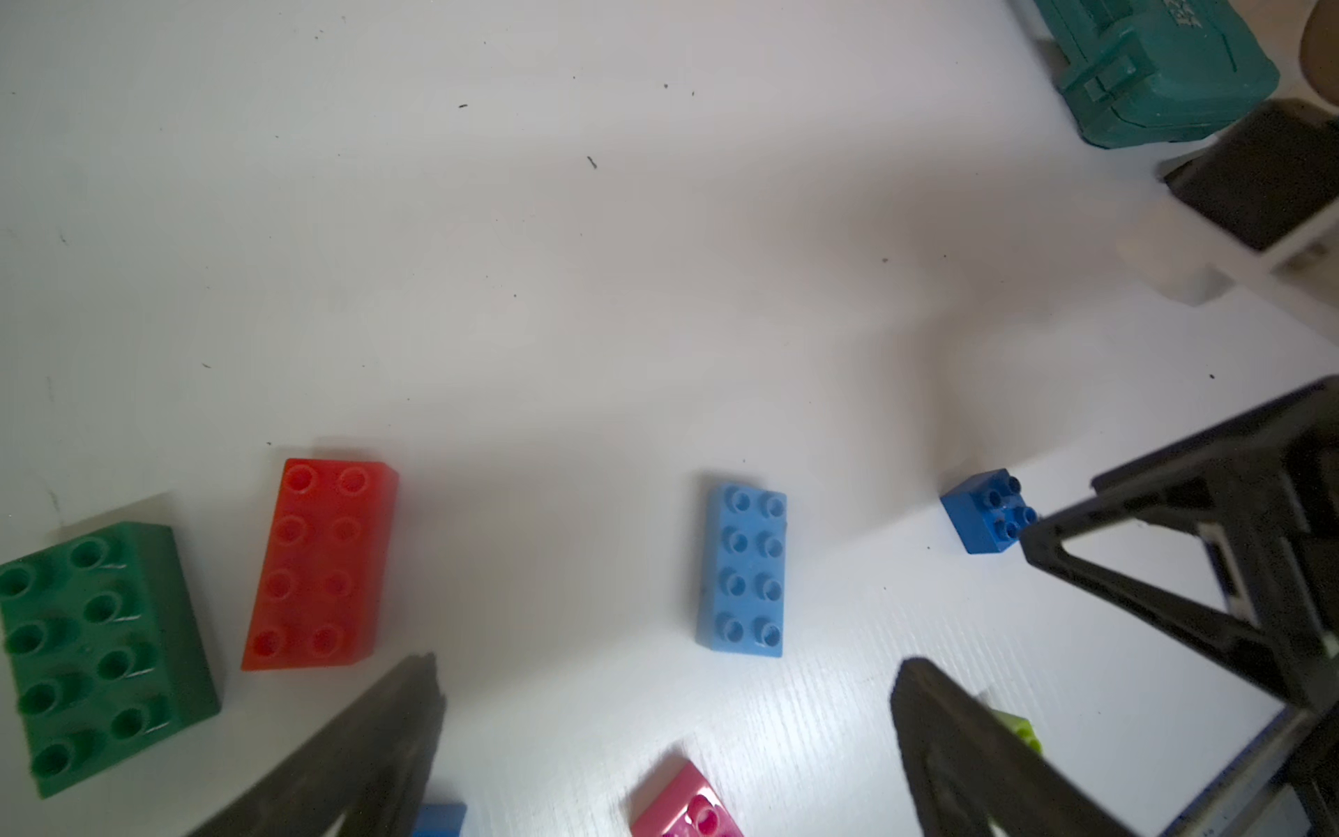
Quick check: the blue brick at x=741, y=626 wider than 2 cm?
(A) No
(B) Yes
B

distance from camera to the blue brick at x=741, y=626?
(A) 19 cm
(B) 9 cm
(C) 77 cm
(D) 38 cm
A

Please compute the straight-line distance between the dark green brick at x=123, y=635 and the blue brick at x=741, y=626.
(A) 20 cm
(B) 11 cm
A

